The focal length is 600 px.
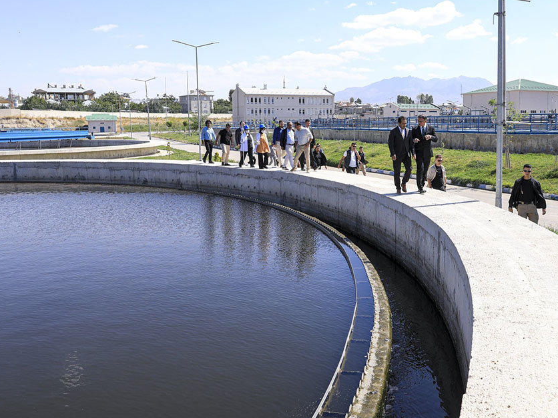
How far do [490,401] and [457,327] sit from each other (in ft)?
12.9

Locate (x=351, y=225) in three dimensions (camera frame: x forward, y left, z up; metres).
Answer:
(17.35, -2.10, -0.47)

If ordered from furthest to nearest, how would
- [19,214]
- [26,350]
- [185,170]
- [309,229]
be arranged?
1. [185,170]
2. [19,214]
3. [309,229]
4. [26,350]

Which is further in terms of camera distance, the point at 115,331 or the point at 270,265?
the point at 270,265

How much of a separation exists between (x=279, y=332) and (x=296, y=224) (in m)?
9.57

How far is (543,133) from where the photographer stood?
31.0 meters

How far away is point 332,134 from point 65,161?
27.6 metres

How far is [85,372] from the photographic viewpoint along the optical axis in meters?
7.82

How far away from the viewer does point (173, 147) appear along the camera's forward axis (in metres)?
56.3

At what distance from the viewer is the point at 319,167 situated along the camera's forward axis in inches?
941

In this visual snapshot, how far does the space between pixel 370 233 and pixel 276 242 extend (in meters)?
2.50

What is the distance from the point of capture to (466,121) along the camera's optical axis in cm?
4484

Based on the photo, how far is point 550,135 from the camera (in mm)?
30140

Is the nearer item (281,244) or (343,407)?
(343,407)

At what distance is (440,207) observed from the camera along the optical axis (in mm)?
12631

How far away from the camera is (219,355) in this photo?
27.3 feet

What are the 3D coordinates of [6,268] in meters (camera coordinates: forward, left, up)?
(13.22, 6.00, -1.31)

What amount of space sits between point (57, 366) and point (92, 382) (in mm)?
799

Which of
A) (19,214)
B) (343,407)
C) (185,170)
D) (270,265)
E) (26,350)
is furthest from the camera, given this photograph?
(185,170)

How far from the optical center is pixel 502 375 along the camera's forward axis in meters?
4.92

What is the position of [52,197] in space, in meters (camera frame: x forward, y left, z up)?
(25.73, 9.70, 0.51)

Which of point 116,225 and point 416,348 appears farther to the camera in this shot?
point 116,225

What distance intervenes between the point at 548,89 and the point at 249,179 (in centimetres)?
6432
